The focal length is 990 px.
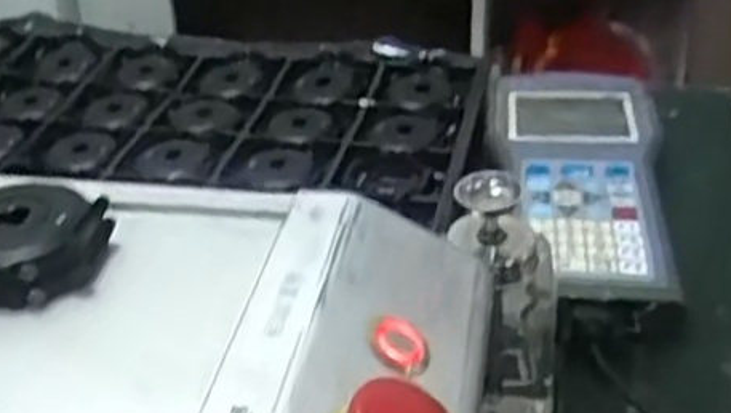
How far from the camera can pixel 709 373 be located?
0.478 m

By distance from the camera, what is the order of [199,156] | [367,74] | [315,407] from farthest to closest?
[367,74] > [199,156] > [315,407]

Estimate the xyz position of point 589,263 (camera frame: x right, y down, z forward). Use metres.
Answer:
(0.115, 0.029, 0.518)

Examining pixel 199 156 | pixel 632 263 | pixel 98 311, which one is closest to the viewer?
pixel 98 311

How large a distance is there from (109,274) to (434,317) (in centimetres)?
10.6

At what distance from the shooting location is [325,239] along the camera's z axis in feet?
1.083

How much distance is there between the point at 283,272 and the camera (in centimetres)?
31.8

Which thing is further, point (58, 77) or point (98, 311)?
point (58, 77)

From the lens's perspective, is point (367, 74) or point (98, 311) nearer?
point (98, 311)

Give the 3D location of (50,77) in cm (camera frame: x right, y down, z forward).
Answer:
(-23.8, -9.7, 73.4)

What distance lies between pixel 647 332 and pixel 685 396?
3.9 cm

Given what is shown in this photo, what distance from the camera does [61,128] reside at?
66.7 cm

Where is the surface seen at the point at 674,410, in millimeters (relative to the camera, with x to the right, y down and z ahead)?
(137, 90, 454)

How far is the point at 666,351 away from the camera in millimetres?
484

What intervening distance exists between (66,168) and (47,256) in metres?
0.344

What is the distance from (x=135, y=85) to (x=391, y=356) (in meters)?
0.471

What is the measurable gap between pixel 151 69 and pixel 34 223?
16.88 inches

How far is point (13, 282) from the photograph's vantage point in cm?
30.5

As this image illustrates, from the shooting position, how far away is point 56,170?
24.99 inches

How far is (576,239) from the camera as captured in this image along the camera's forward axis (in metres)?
0.528

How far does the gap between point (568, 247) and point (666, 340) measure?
0.220 feet

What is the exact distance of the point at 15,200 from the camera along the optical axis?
1.080 ft

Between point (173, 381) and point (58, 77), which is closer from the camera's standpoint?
point (173, 381)
